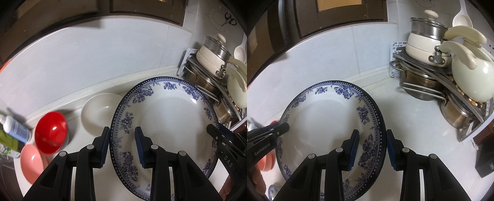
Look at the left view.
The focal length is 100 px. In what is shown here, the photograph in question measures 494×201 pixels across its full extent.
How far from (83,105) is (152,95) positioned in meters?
0.22

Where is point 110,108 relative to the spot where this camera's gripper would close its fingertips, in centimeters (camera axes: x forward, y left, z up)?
(14.9, 3.7, 2.4)

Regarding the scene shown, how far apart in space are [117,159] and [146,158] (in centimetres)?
4.6

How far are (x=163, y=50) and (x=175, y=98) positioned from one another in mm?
217

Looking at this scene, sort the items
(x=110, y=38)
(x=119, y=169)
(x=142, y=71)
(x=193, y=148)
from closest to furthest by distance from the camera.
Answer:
(x=119, y=169), (x=193, y=148), (x=110, y=38), (x=142, y=71)

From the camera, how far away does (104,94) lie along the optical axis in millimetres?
260

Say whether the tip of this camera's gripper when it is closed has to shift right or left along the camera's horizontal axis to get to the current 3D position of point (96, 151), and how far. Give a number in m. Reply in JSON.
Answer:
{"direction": "left", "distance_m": 0.023}

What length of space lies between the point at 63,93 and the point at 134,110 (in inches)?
8.61

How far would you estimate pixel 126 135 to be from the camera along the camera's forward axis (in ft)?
0.39

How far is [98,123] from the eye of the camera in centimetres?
26.6

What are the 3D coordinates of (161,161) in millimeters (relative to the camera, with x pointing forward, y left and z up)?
(59, -30, -43)

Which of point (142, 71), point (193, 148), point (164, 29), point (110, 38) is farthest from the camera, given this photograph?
point (142, 71)

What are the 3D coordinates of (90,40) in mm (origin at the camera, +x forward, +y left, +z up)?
(165, 71, 142)

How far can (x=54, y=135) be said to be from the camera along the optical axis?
220 millimetres

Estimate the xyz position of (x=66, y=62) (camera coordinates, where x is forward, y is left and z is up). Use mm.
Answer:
(179, 130, 99)

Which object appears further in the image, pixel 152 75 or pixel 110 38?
pixel 152 75

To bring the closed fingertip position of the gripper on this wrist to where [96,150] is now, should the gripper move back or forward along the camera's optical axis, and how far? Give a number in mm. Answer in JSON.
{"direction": "back", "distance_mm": 55}

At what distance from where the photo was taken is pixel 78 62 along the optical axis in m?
0.19

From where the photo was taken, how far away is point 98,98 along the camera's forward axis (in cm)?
25.9

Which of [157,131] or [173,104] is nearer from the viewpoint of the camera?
[157,131]

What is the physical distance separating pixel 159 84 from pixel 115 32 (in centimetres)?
15.5

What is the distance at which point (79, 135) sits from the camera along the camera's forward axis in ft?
0.79

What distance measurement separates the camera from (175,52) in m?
0.30

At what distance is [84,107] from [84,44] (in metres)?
0.16

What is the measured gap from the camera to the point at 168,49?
0.903ft

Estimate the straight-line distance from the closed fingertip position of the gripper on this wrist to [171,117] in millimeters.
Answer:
89
